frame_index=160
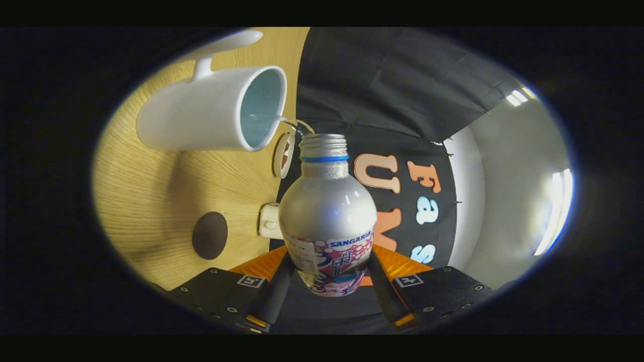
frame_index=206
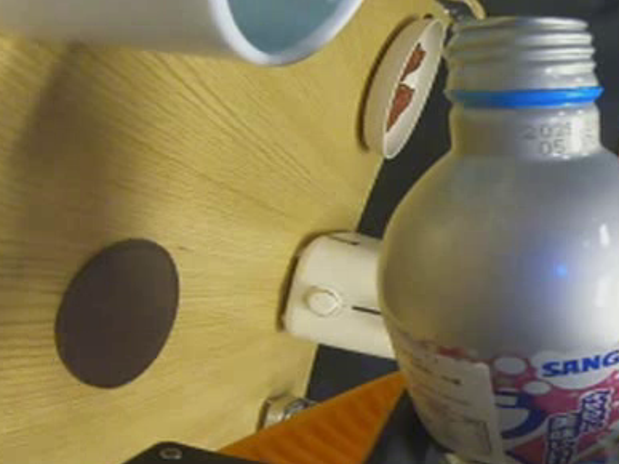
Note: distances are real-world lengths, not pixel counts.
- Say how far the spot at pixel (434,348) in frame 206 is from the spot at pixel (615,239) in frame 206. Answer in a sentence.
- The straight-line distance between the spot at pixel (434,348) in frame 206 and the spot at pixel (615,239) in frame 206 is 41 millimeters.
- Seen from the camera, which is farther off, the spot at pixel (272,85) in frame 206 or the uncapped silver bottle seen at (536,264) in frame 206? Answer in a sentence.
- Between the spot at pixel (272,85) in frame 206 and the uncapped silver bottle seen at (536,264) in frame 206, the greater distance from the camera belongs to the spot at pixel (272,85) in frame 206.
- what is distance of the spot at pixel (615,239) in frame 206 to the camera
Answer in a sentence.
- The z-distance from the camera to the spot at pixel (615,239) in frame 206 is 79 millimeters.
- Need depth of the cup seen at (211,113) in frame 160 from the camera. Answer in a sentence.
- Relative to the camera, the cup seen at (211,113) in frame 160 sits at a depth of 67 millimeters.
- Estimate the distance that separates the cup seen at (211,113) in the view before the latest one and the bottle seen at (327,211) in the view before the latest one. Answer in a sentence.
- The distance of the cup seen at (211,113) in the view before the latest one from the bottle seen at (327,211) in the view before the latest one is about 93 millimeters.
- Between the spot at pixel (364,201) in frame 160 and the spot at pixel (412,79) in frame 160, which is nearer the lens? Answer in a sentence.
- When the spot at pixel (412,79) in frame 160 and the spot at pixel (364,201) in frame 160 are compared by distance to the camera, the closer is the spot at pixel (364,201) in frame 160.
